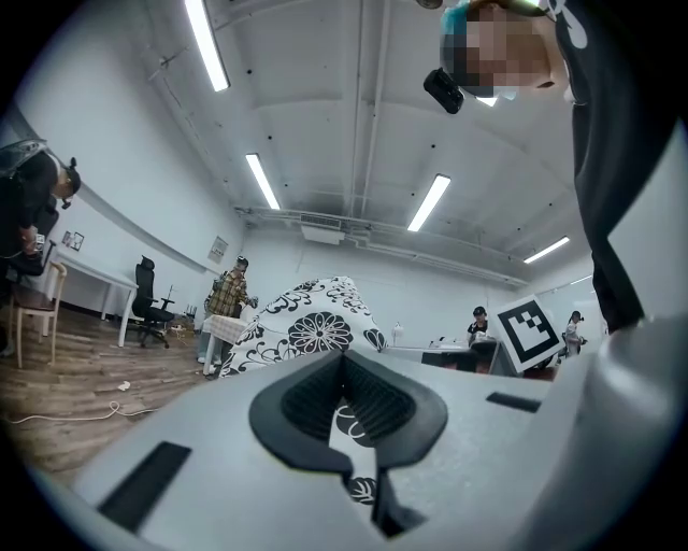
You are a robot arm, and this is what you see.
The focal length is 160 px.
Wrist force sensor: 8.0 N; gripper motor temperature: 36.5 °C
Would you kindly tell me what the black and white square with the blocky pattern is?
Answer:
It looks like a printed visual marker, similar to an AprilTag or ArUco tag.
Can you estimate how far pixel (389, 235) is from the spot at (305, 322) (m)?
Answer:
4.05 m
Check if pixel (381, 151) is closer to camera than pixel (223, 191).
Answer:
Yes
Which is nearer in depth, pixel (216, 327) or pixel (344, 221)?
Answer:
Pixel (216, 327)
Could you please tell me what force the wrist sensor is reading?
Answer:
The wrist force sensor is reading 8.0 N.
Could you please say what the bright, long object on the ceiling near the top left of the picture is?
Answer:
It is a long, lit ceiling light.
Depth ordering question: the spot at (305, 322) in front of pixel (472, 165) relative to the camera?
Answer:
Yes
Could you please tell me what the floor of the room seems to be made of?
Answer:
The floor seems to be made of wood or wood-look planks.
